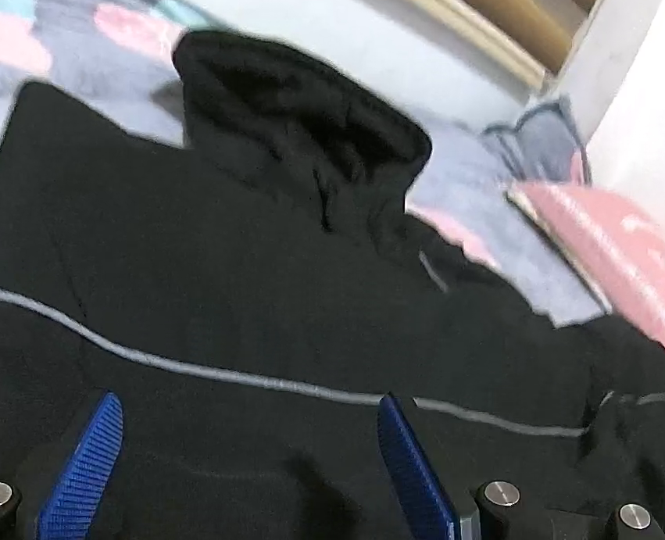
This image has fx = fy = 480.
**Question:** what depth is the spot at (289, 189) at
Roughly is fine.
**Answer:** The image puts the spot at (289, 189) at a depth of 34 centimeters.

**Question:** what depth is the spot at (532, 235) at
Roughly is fine.
**Answer:** The image puts the spot at (532, 235) at a depth of 74 centimeters.

**Question:** what depth is the spot at (459, 56) at
Roughly is fine.
**Answer:** The image puts the spot at (459, 56) at a depth of 91 centimeters.

**Question:** what depth is the spot at (448, 201) at
Roughly is fine.
**Answer:** The image puts the spot at (448, 201) at a depth of 64 centimeters.

**Question:** what depth is the spot at (534, 78) at
Roughly is fine.
**Answer:** The image puts the spot at (534, 78) at a depth of 98 centimeters.

**Question:** what depth is the spot at (527, 184) at
Roughly is fine.
**Answer:** The image puts the spot at (527, 184) at a depth of 84 centimeters.

**Question:** Estimate the real-world distance between the spot at (532, 235) and the spot at (459, 56). Roughly is fine.
**Answer:** The distance of the spot at (532, 235) from the spot at (459, 56) is about 42 centimeters.

